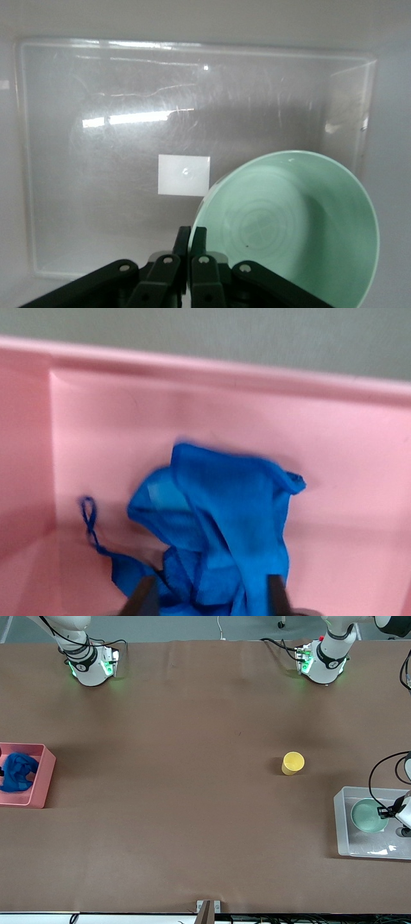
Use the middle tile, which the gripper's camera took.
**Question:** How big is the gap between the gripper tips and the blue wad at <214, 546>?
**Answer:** about 0.079 meters

